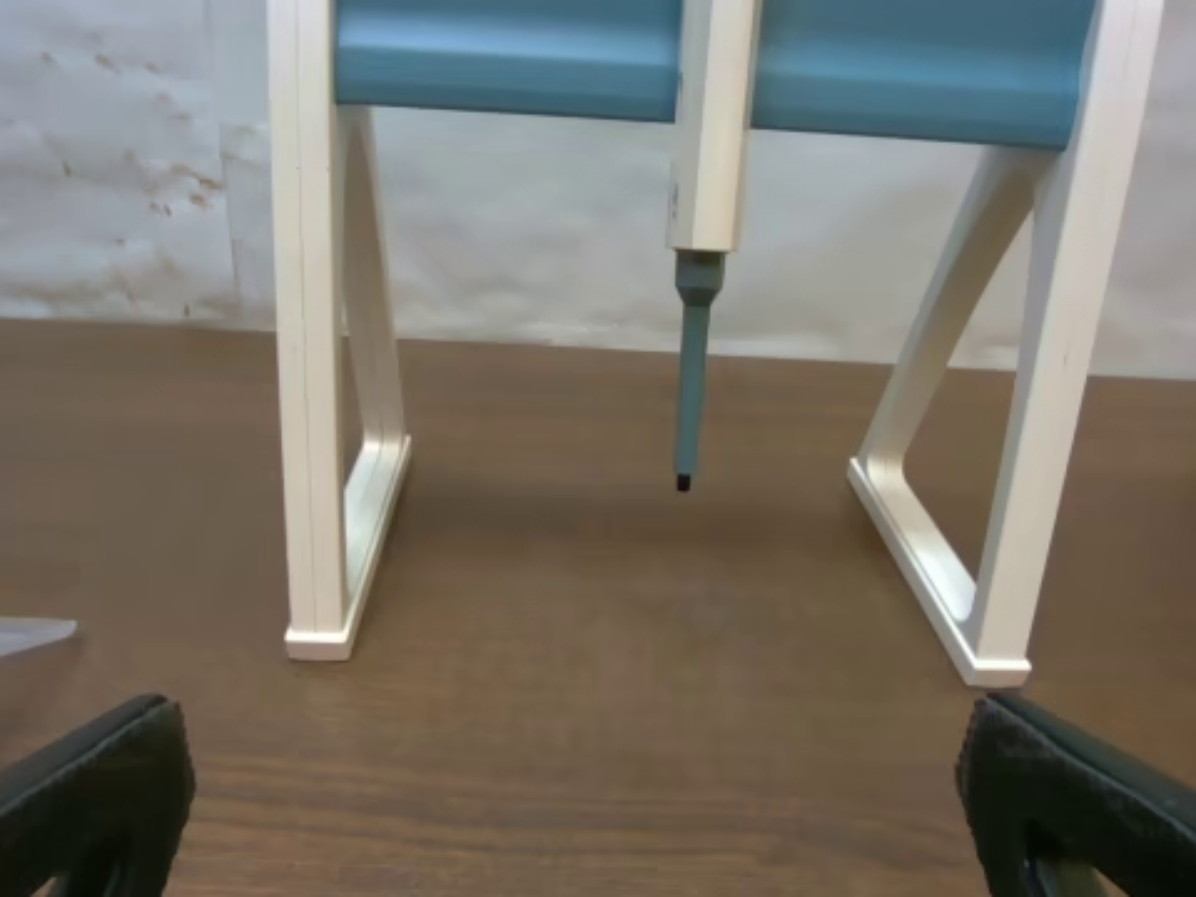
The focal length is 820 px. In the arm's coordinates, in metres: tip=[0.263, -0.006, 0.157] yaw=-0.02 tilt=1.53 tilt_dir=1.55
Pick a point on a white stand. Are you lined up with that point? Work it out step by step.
White stand: at (315, 374)
Spot straight below the gripper: below the picture
Error right in the picture ≈ -0.095 m
Error up in the picture ≈ 0.201 m
Picture right, in the arm's axes = (cos(yaw), sin(yaw)) = (cos(-0.02), sin(-0.02)) = (1.000, -0.020)
Picture up, in the arm's axes = (-sin(yaw), cos(yaw)) = (0.020, 1.000)
Move = error right * picture right + error up * picture up = -0.095 * (1.000, -0.020) + 0.201 * (0.020, 1.000) = (-0.091, 0.203) m
Goal = tip + move = (0.263, -0.006) + (-0.091, 0.203) = (0.172, 0.197) m
Distance to move = sqrt((-0.091)^2 + 0.203^2) = 0.222 m
Lined up (within 0.02 m)? 0.222 >= 0.02, so no
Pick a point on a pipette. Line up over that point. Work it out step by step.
Pipette: at (701, 225)
Spot straight below the gripper: below the picture
Error right in the picture ≈ 0.038 m
Error up in the picture ≈ 0.203 m
Picture right, in the arm's axes = (cos(yaw), sin(yaw)) = (cos(-0.02), sin(-0.02)) = (1.000, -0.020)
Picture up, in the arm's axes = (-sin(yaw), cos(yaw)) = (0.020, 1.000)
Move = error right * picture right + error up * picture up = 0.038 * (1.000, -0.020) + 0.203 * (0.020, 1.000) = (0.042, 0.202) m
Goal = tip + move = (0.263, -0.006) + (0.042, 0.202) = (0.305, 0.196) m
Distance to move = sqrt(0.042^2 + 0.202^2) = 0.206 m
Lined up already (within 0.02 m)? 0.206 >= 0.02, so no
